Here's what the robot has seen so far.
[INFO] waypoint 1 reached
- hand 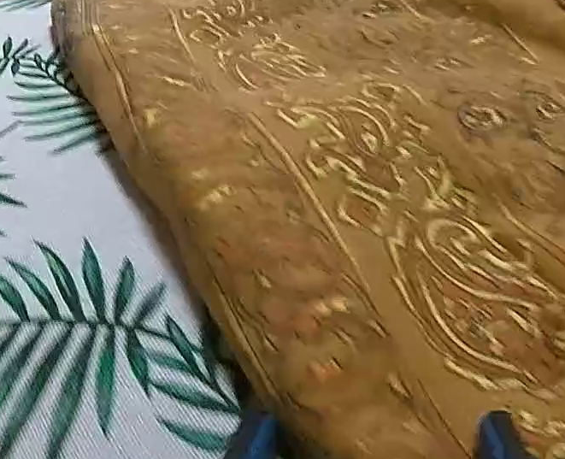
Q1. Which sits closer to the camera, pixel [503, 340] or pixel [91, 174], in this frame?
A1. Pixel [503, 340]

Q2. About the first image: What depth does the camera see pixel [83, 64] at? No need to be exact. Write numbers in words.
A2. Two hundred twenty millimetres

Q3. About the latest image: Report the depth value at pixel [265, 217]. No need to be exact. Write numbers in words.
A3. One hundred forty-one millimetres

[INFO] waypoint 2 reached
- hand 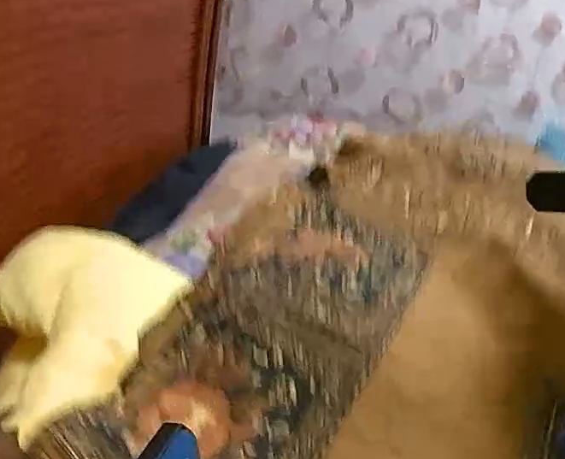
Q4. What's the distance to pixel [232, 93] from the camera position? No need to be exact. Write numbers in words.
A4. Two thousand one hundred two millimetres

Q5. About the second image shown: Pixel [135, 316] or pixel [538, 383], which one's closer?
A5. Pixel [538, 383]

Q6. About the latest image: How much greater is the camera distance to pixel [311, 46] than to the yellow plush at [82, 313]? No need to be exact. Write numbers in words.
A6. One thousand six hundred fourteen millimetres

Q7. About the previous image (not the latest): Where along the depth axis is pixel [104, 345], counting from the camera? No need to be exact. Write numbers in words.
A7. One hundred forty millimetres

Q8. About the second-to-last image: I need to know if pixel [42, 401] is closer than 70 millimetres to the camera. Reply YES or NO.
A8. NO

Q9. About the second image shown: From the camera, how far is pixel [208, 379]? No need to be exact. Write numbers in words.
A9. One hundred fifty-nine millimetres

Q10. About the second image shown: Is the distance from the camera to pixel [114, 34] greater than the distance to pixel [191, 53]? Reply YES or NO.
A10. NO

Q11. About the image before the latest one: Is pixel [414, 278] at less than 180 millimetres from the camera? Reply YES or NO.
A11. YES

